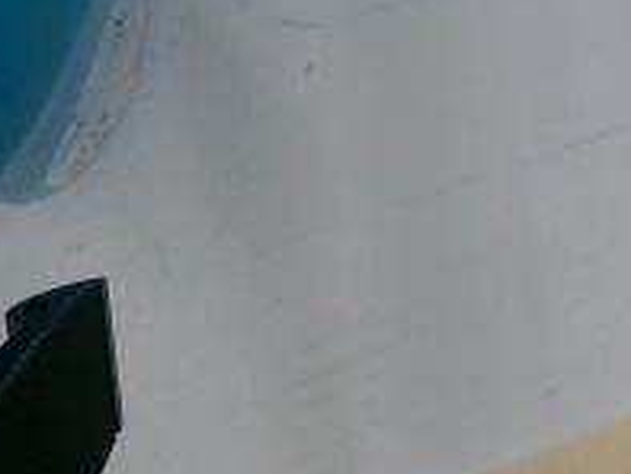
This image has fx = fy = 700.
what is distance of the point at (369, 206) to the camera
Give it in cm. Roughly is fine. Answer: 27 centimetres
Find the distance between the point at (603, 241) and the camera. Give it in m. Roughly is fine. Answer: 0.29 metres
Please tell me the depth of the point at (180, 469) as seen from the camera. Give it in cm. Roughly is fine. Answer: 26 centimetres
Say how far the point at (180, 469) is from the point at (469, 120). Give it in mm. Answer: 176 millimetres
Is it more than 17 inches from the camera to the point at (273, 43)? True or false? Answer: false
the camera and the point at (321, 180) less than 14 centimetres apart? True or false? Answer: false
